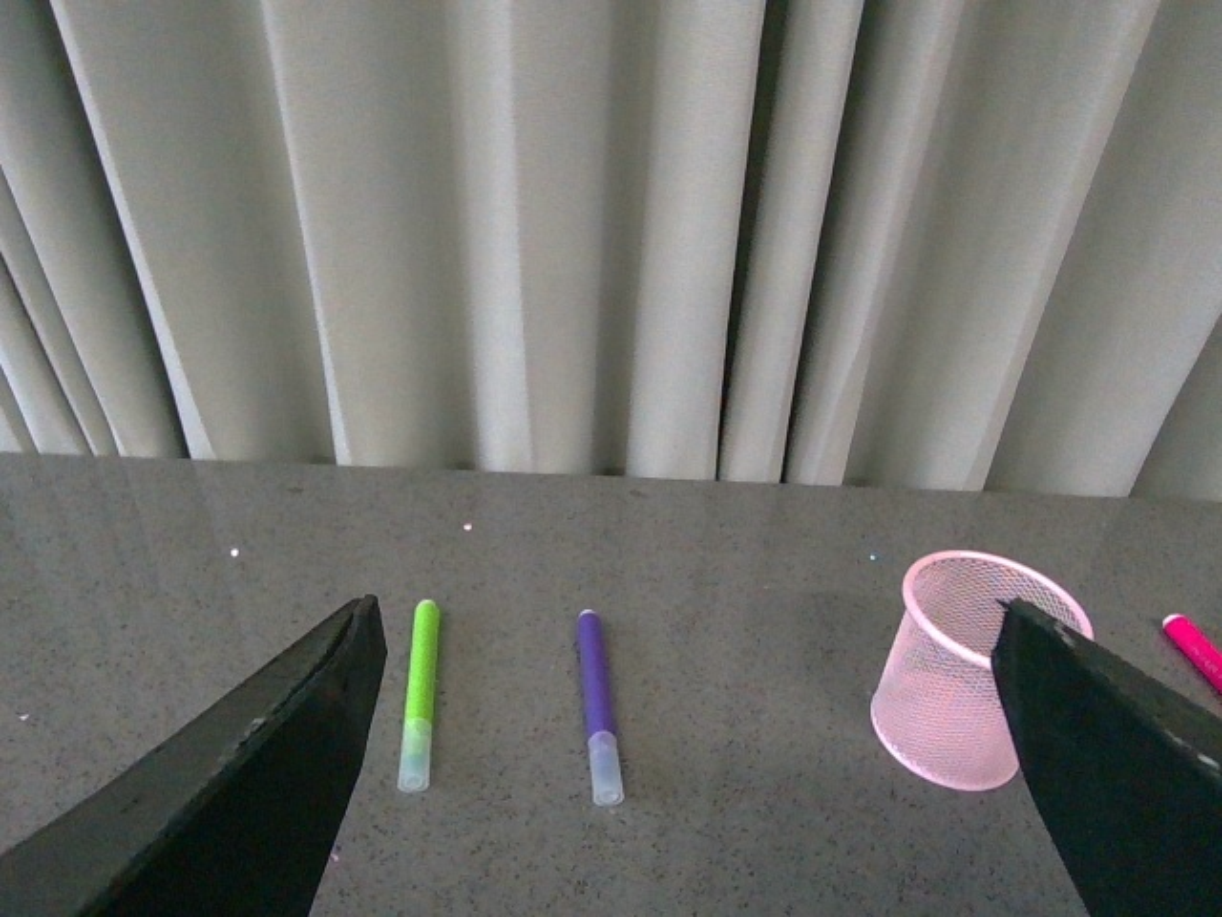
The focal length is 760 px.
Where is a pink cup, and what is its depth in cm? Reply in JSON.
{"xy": [965, 669], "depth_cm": 36.3}
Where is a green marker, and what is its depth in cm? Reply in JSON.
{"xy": [417, 694], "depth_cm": 42.9}
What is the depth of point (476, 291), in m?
0.59
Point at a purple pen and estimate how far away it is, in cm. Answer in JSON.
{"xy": [598, 707], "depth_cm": 42.9}
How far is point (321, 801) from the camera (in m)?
0.08
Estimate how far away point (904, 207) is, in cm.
53.1
